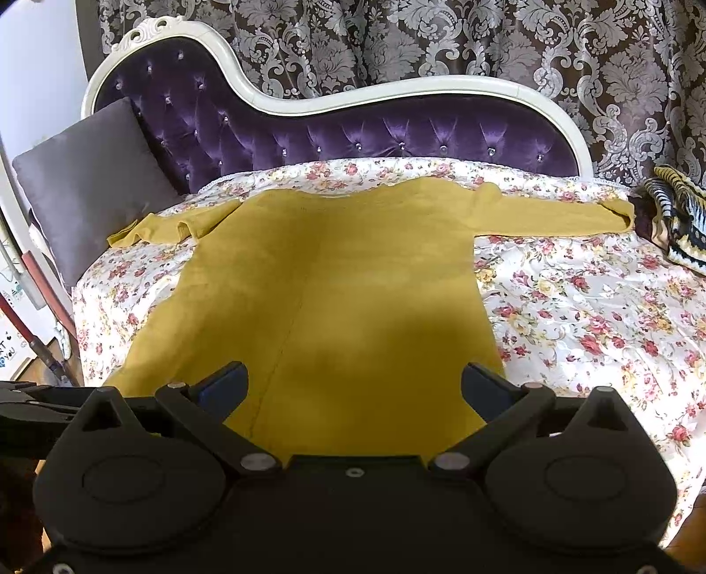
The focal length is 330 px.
the spot at pixel (213, 471) vs the patterned curtain @ (485, 39), which is further away -> the patterned curtain @ (485, 39)
In terms of depth, which comes first from the camera: the sweater @ (326, 300) or the long sleeve @ (556, 217)? -> the sweater
closer one? the purple tufted headboard @ (397, 137) / the spot at pixel (492, 330) -> the spot at pixel (492, 330)
How far does the camera sit from the spot at pixel (419, 524) in centimetres? Round it. Say it as you would aloud. -> four centimetres
